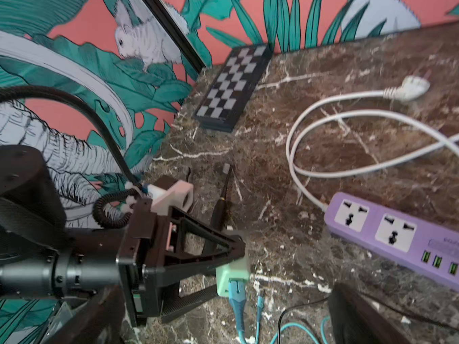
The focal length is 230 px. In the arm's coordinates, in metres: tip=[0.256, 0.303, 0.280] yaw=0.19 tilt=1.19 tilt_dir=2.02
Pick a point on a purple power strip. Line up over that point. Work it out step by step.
Purple power strip: at (440, 253)
Spot straight below the gripper: (343, 330)
Gap right in the picture ≈ 0.121 m
Gap up in the picture ≈ 0.060 m
Picture right, in the arm's axes = (cos(yaw), sin(yaw)) = (cos(0.19), sin(0.19)) = (0.982, 0.189)
Picture up, in the arm's axes = (-sin(yaw), cos(yaw)) = (-0.189, 0.982)
Move = gap right × picture right + gap up × picture up = 0.121 × (0.982, 0.189) + 0.060 × (-0.189, 0.982) = (0.107, 0.082) m
New position = tip + move = (0.256, 0.303) + (0.107, 0.082) = (0.363, 0.385) m
Distance to move = √(0.107² + 0.082²) = 0.135 m
Lined up before moving (within 0.02 m)? 0.135 ≥ 0.02, so no
